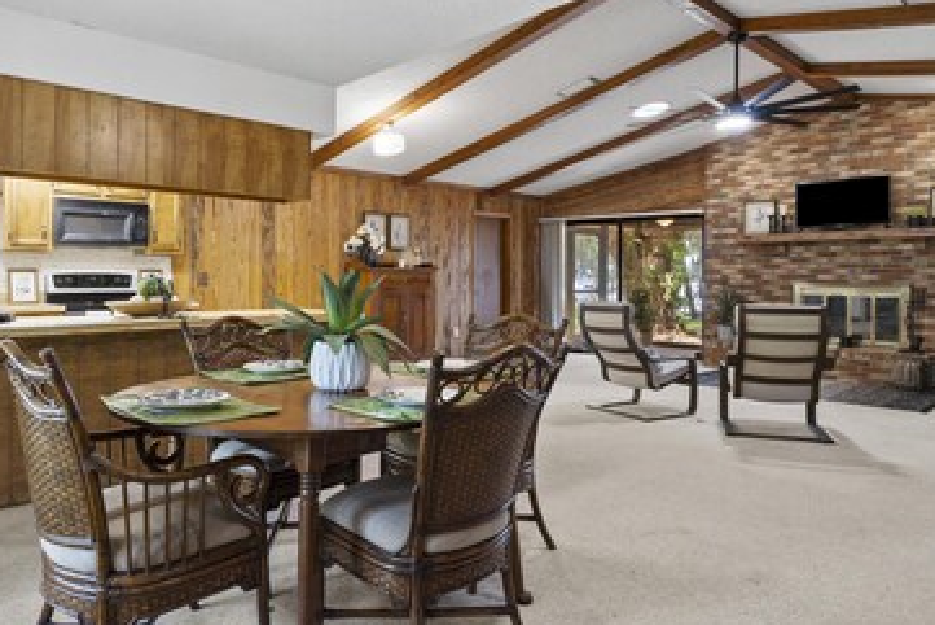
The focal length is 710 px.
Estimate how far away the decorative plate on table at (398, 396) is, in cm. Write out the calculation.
Opposite edges: (376, 397), (426, 397)
Physical span ~ 15.9 cm
Span in the image = 426 - 376 = 50 px
Depth = focal length * physical span / span in the image = 710 * 15.9 / 50 = 225.8 cm
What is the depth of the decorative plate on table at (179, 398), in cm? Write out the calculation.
Opposite edges: (138, 401), (231, 396)
Physical span ~ 28.5 cm
Span in the image = sqrt((231 - 138)**2 + (401 - 396)**2) = 93 px
Depth = focal length * physical span / span in the image = 710 * 28.5 / 93 = 217.6 cm
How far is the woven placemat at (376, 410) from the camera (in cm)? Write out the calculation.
Opposite edges: (332, 401), (422, 419)
Physical span ~ 26.3 cm
Span in the image = sqrt((422 - 332)**2 + (419 - 401)**2) = 92 px
Depth = focal length * physical span / span in the image = 710 * 26.3 / 92 = 203.0 cm
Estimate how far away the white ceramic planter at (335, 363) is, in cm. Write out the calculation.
Opposite edges: (307, 367), (372, 367)
Physical span ~ 22.0 cm
Span in the image = 372 - 307 = 65 px
Depth = focal length * physical span / span in the image = 710 * 22.0 / 65 = 240.3 cm
